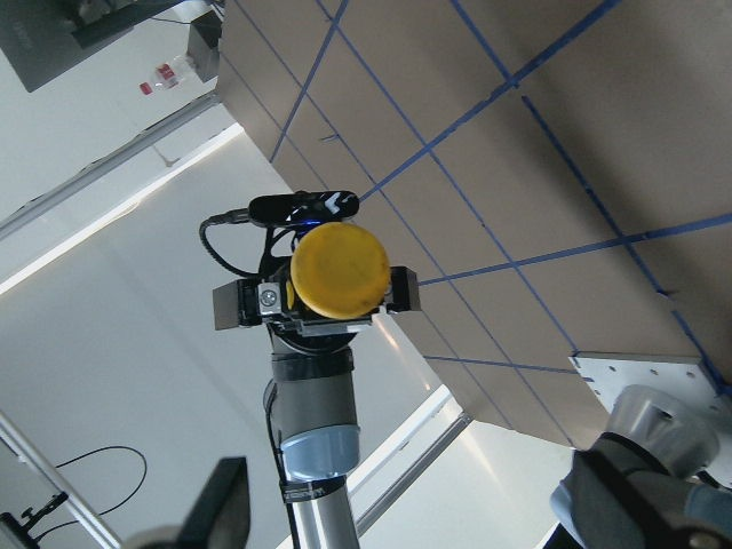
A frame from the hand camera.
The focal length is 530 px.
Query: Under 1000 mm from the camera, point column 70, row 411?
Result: no
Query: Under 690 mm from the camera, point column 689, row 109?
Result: yes
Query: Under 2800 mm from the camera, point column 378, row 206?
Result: yes
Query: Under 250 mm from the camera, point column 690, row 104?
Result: no
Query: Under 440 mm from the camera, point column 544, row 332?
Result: no
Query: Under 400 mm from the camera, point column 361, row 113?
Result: no
